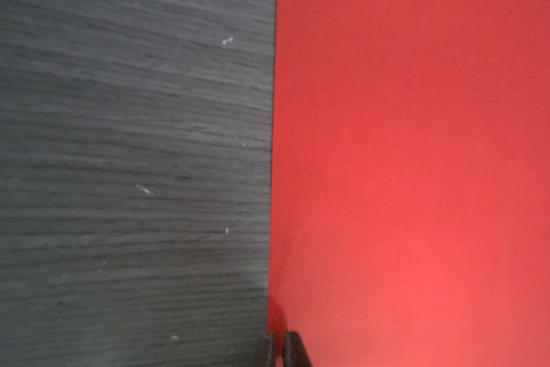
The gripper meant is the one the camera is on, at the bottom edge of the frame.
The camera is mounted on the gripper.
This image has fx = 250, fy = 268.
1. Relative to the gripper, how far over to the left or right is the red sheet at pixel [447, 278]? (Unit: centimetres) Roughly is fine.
right by 7 cm
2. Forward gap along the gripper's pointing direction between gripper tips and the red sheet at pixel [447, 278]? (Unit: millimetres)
20 mm
